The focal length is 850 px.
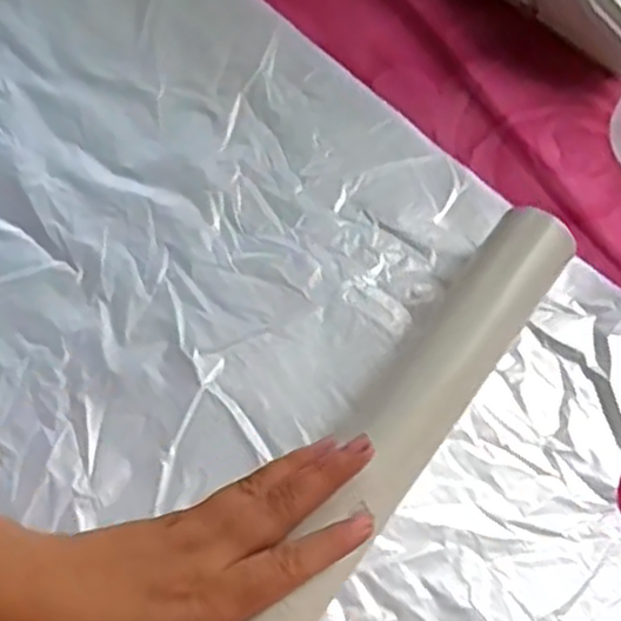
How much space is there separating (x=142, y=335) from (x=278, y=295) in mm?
70

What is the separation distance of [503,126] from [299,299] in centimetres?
15.4

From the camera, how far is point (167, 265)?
0.429m

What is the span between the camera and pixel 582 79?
1.657 ft

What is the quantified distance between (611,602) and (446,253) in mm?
186

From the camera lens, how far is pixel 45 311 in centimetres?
41.1

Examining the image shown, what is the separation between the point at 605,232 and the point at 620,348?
6.8 cm

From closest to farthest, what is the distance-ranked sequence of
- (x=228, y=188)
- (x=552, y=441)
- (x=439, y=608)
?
(x=439, y=608)
(x=552, y=441)
(x=228, y=188)

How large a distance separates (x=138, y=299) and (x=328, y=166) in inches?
4.81

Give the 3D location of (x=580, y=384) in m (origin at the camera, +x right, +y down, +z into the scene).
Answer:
(0.131, 0.037, 0.422)

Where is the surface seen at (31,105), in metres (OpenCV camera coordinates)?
(-0.151, -0.109, 0.466)

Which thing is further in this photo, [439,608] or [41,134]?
[41,134]

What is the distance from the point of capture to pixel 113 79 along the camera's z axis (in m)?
0.470

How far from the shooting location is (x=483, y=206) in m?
0.463

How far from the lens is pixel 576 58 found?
0.512 metres

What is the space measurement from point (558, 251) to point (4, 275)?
0.269 meters

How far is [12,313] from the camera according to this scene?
40.7cm

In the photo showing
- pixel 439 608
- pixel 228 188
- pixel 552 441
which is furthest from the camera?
pixel 228 188

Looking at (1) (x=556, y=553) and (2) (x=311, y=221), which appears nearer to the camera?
(1) (x=556, y=553)

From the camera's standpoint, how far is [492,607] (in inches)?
14.65

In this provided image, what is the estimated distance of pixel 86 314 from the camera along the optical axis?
1.357 ft

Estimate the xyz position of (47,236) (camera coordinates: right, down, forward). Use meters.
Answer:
(-0.132, -0.036, 0.427)
